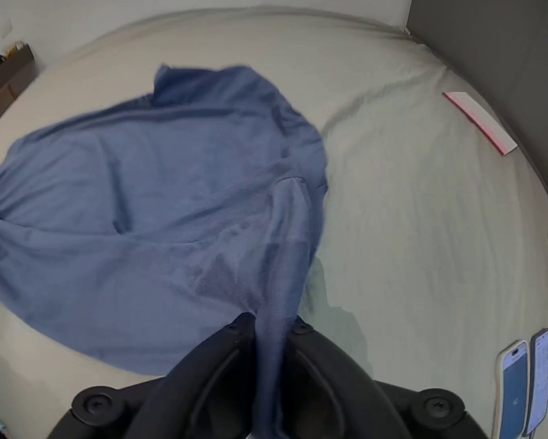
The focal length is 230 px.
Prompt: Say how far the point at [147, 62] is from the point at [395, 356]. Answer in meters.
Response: ~0.712 m

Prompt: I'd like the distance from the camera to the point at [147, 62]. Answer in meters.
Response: ~0.417 m

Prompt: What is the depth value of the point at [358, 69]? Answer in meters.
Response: ~0.394 m

